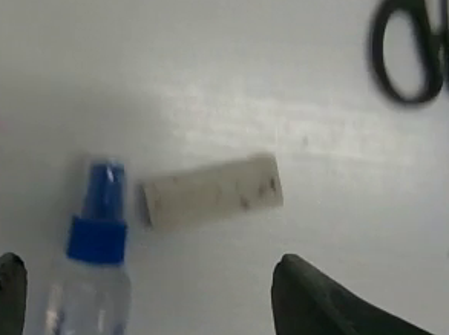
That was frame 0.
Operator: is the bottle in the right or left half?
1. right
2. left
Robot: 2.
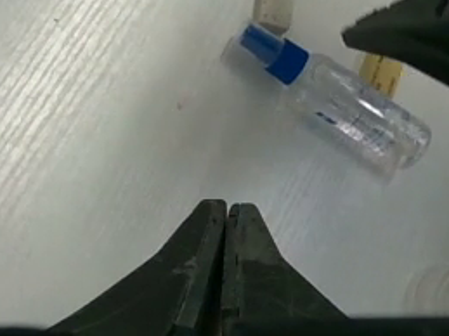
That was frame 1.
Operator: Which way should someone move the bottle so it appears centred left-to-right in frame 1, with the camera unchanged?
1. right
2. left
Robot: 2.
